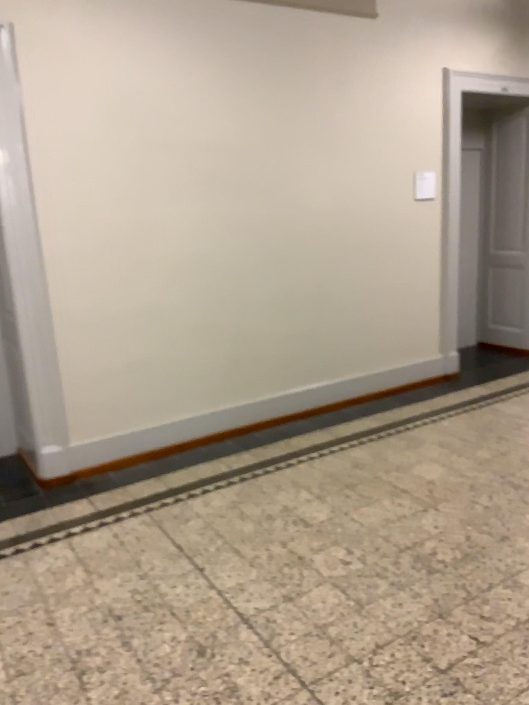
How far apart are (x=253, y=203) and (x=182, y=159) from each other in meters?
0.58

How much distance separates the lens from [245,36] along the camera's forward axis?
3.74m

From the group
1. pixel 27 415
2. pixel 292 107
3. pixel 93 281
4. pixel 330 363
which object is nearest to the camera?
pixel 93 281

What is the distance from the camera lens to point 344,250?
14.6 feet

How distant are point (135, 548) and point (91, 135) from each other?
7.36 ft

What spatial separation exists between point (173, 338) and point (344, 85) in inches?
85.8

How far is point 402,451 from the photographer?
3.67 metres

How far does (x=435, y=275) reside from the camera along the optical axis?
4996 millimetres

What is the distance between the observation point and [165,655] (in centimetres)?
207

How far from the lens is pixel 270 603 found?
2312mm

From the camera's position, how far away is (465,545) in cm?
263

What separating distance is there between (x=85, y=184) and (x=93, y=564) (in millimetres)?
2047

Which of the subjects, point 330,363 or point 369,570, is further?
point 330,363

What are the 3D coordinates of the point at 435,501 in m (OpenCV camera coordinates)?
(0.88, 0.80, 3.03)

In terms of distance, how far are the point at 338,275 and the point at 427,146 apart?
1.32m

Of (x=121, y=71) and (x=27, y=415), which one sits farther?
(x=27, y=415)

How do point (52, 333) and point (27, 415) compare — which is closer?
point (52, 333)

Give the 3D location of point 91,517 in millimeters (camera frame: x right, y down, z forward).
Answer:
(-890, 893, 3051)

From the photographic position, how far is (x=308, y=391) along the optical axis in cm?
445

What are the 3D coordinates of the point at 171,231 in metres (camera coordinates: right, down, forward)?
(-0.58, -0.71, 3.69)

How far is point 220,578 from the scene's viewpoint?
2.49 m

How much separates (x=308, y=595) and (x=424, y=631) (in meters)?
0.46

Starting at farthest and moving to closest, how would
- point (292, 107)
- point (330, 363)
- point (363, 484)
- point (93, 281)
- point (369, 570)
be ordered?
1. point (330, 363)
2. point (292, 107)
3. point (93, 281)
4. point (363, 484)
5. point (369, 570)
